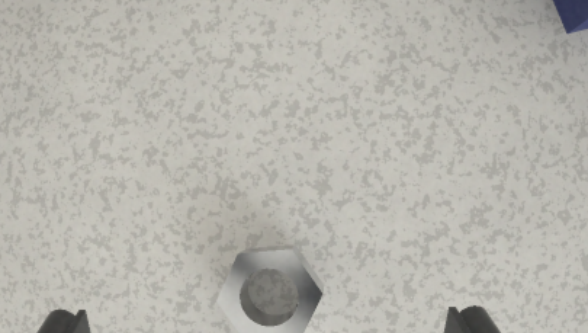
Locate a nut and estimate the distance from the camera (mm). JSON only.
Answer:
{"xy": [251, 314], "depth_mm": 205}

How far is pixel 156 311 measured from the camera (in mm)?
223

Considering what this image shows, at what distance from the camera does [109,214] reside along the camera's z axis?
8.95 inches

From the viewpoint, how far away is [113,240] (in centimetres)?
22.6

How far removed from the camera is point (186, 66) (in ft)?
0.749

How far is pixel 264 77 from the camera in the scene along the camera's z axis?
22.5cm

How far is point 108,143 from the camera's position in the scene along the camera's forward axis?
0.229m

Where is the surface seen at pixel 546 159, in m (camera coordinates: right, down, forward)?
(0.117, -0.005, 0.212)

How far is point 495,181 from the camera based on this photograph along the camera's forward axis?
0.213m

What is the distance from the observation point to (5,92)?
0.237 m
